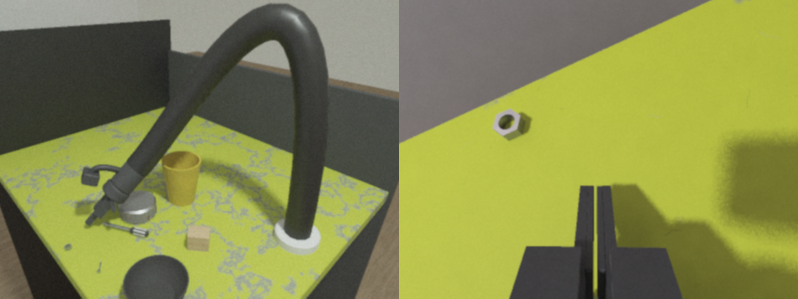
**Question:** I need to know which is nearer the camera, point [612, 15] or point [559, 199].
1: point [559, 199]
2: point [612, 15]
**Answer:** 1

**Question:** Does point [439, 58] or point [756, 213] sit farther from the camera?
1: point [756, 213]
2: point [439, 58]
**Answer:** 2

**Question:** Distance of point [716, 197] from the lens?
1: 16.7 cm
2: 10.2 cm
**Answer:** 2

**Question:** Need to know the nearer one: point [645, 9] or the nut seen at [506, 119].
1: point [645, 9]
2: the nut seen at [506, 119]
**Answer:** 2

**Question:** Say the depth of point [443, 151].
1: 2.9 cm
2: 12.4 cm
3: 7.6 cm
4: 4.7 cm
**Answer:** 2

